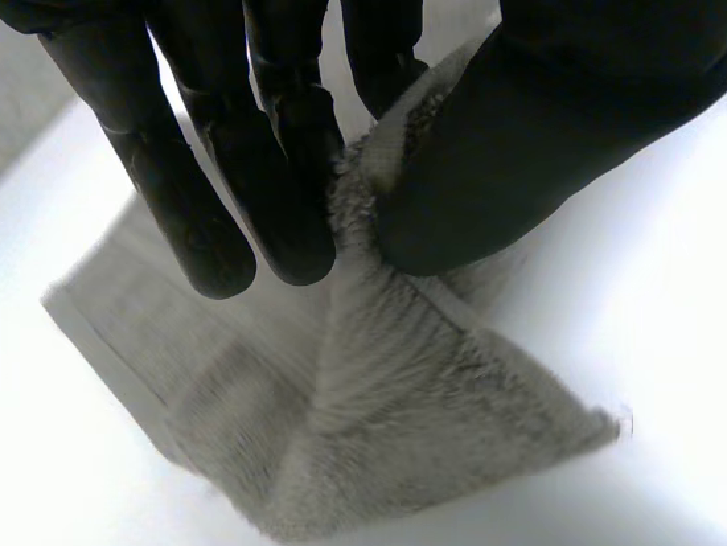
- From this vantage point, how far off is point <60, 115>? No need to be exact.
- 63 cm.
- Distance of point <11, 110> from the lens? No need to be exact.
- 60 cm.
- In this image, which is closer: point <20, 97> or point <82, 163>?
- Point <82, 163>.
